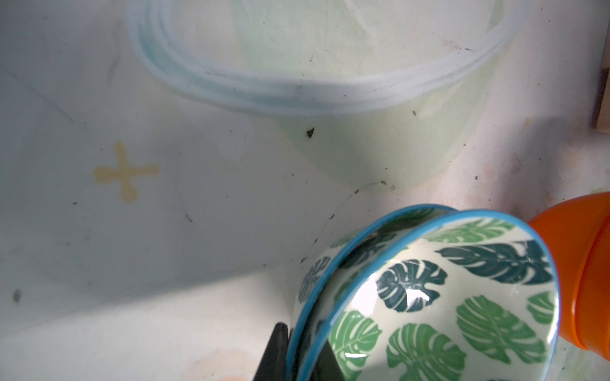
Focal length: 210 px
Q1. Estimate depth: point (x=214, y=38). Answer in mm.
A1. The estimated depth of point (x=214, y=38) from the camera is 97 mm.

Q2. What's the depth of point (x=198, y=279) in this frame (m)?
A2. Measured from the camera, point (x=198, y=279) is 0.110 m away.

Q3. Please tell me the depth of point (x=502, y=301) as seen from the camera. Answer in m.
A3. Looking through the camera, point (x=502, y=301) is about 0.102 m away.

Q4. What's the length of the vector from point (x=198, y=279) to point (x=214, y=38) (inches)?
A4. A string stretched from point (x=198, y=279) to point (x=214, y=38) would measure 4.3 in.

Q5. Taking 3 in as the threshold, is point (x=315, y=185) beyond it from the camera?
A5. yes

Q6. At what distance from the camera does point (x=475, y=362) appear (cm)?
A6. The z-distance from the camera to point (x=475, y=362) is 10.8 cm.

